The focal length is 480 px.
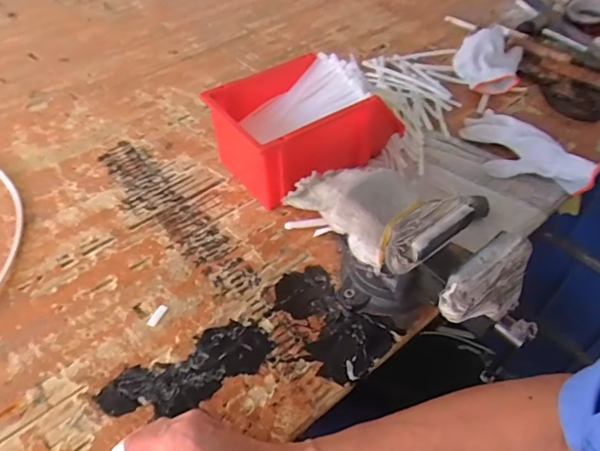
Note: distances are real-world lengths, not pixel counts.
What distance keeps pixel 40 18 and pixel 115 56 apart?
268 mm

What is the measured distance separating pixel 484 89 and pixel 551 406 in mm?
614

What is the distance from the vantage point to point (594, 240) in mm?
909

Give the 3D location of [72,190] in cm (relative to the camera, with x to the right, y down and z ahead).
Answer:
(-32.0, -4.9, 67.4)

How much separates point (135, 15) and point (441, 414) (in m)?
1.053

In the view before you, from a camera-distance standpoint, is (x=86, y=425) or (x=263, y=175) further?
(x=263, y=175)

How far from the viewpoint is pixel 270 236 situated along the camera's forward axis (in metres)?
0.609

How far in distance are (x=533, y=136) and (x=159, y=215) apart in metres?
0.553

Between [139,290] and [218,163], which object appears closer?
[139,290]

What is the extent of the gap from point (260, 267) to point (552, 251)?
2.152ft

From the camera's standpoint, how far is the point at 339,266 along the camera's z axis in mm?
575

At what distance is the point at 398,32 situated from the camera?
1.055 m

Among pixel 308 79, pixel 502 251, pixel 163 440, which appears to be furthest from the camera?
pixel 308 79

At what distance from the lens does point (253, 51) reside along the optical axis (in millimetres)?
975

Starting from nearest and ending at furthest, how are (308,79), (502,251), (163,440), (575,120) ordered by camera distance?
(163,440) → (502,251) → (308,79) → (575,120)

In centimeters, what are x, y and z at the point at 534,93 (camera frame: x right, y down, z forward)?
(41.3, -23.3, 84.5)

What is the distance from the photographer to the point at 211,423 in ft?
1.293

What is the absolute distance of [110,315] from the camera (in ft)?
1.745

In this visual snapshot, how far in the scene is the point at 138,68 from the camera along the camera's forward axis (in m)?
0.928

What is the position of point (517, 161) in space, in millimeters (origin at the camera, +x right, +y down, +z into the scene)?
(316, -93, 695)

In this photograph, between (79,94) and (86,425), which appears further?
(79,94)

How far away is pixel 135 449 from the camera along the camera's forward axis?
1.221 ft

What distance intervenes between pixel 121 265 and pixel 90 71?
20.46 inches
